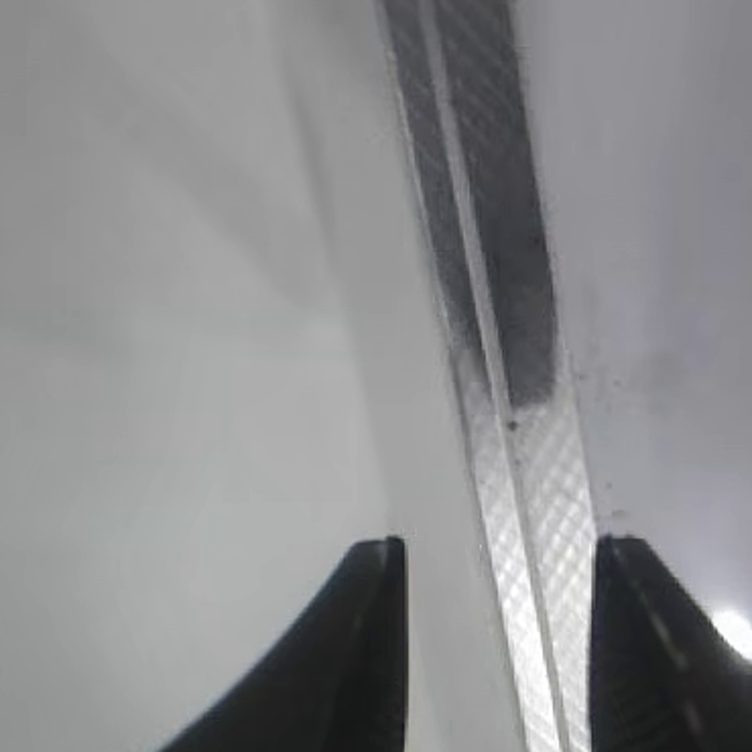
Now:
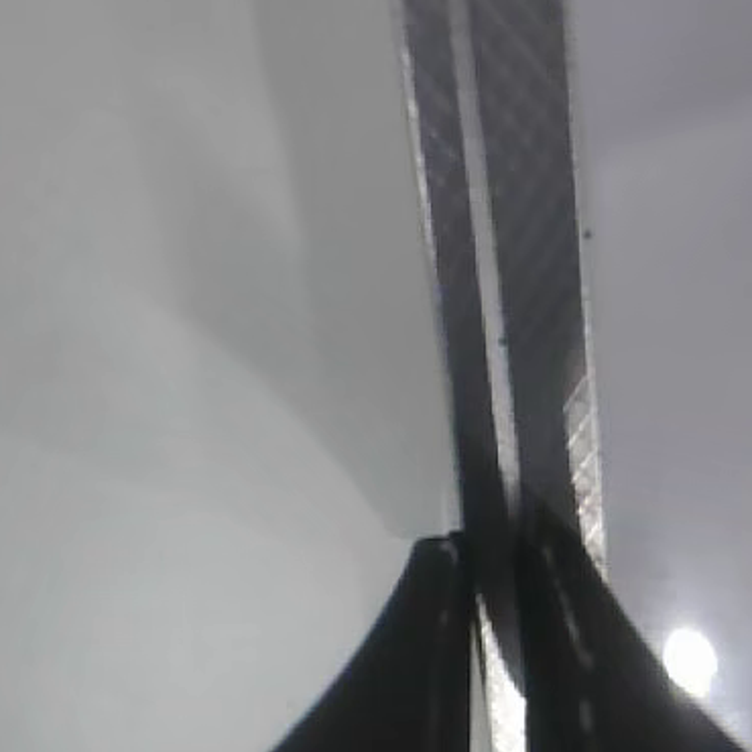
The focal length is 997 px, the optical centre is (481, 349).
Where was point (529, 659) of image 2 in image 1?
on the gripper
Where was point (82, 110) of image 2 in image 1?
out of view
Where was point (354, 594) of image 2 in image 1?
[396, 430]
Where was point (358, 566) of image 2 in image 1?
[399, 403]
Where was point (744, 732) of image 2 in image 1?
[743, 549]
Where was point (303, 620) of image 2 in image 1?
[352, 456]
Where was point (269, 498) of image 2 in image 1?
[321, 342]
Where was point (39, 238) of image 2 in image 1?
[126, 110]
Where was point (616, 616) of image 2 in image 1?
on the gripper
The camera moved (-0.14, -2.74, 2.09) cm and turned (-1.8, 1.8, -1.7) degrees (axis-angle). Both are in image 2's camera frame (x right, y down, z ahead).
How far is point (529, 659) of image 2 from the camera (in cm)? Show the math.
Match in image 1: it moves with the camera, so can't triangulate
Estimated depth ~ 10.2 cm
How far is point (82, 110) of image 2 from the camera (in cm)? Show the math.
Match in image 1: out of view, so can't triangulate
Estimated depth ~ 11.6 cm
